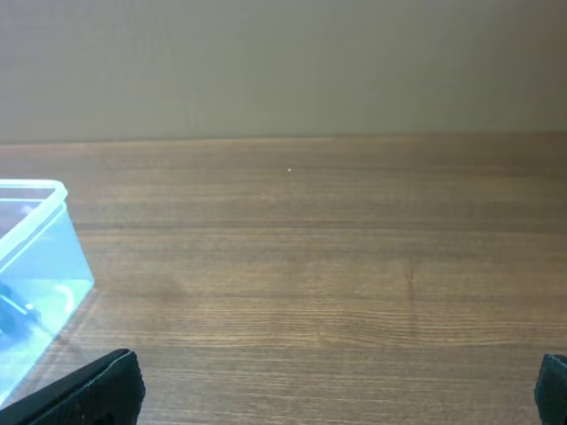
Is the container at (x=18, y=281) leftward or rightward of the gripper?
Left

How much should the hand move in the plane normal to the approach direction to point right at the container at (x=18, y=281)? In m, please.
Left: 0.215 m, down: 0.076 m

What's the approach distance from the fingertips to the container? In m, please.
0.154 m

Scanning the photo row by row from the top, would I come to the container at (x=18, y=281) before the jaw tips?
Yes

